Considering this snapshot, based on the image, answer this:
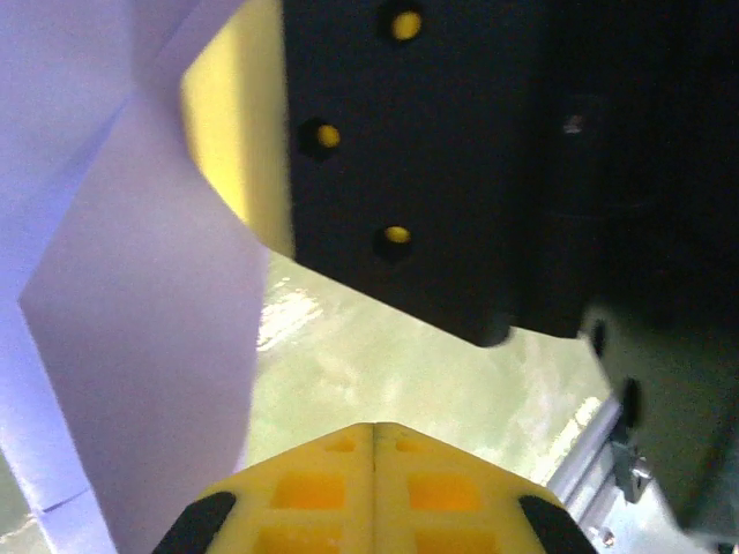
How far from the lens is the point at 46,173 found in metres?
0.078

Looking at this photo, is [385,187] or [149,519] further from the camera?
[149,519]

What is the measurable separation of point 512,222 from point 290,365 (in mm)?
77

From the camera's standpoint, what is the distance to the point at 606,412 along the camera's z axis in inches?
10.35

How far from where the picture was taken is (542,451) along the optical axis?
0.713 feet

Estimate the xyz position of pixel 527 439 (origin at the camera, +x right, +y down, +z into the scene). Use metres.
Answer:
(0.072, 0.074, 0.205)

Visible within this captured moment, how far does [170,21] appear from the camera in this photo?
0.281 feet

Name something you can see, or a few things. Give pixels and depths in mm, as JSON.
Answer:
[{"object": "sheet", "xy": [151, 347], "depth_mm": 94}]

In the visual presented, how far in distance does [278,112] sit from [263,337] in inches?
2.50

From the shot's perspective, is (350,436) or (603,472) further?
(603,472)

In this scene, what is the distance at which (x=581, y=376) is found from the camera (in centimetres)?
23.2

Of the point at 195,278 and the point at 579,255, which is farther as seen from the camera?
the point at 195,278

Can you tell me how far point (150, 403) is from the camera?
95 mm

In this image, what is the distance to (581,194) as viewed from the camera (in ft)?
0.184

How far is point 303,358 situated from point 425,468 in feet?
0.181

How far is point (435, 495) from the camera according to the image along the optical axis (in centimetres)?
7.2

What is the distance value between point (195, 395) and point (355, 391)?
1.86 inches

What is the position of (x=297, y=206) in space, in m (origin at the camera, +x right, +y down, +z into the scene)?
(-0.010, -0.010, 0.065)
